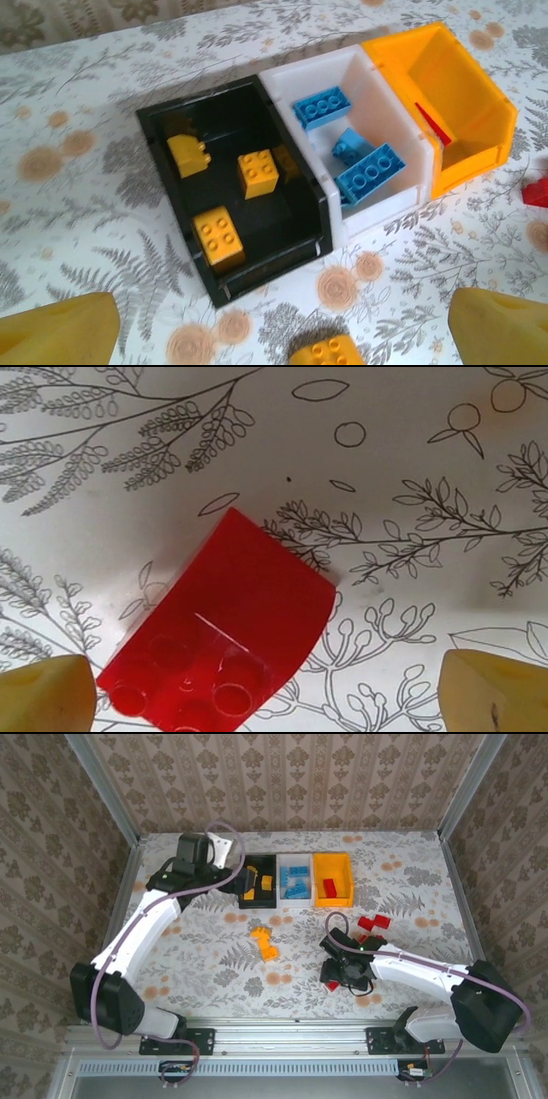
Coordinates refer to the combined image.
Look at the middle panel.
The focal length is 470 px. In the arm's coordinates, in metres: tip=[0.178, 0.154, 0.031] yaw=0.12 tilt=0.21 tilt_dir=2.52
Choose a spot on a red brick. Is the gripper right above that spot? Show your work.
Red brick: at (222, 645)
Going straight down, the gripper lands at: (271, 651)
Gap right in the image: about -0.011 m
Gap up in the image: about 0.000 m
Image right, in the arm's axes = (cos(yaw), sin(yaw)) = (cos(0.12), sin(0.12)) = (0.993, 0.120)
Image up, in the arm's axes = (-sin(yaw), cos(yaw)) = (-0.120, 0.993)
Move = gap right * image right + gap up * image up = -0.011 * (0.993, 0.120) + 0.000 * (-0.120, 0.993) = (-0.011, -0.001) m
Target = tip + move = (0.178, 0.154) + (-0.011, -0.001) = (0.167, 0.153) m
Distance to move = sqrt((-0.011)^2 + (-0.001)^2) = 0.011 m
Lined up (within 0.02 m)? 0.011 < 0.02, so yes
